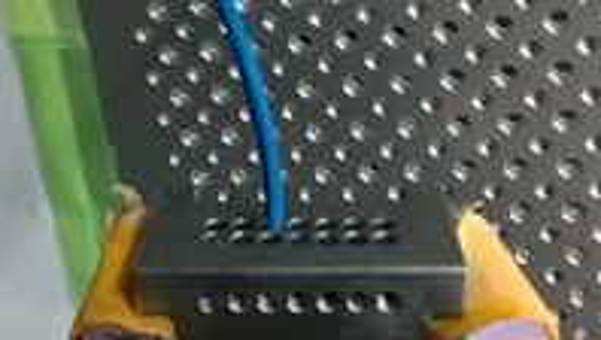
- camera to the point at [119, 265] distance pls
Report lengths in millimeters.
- 121 millimeters.
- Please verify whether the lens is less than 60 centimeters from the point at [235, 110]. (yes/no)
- Yes.
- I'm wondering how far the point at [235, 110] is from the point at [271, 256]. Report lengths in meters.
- 0.28 meters.
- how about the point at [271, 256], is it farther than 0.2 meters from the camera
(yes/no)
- No.
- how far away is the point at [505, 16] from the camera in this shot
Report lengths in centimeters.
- 34 centimeters.
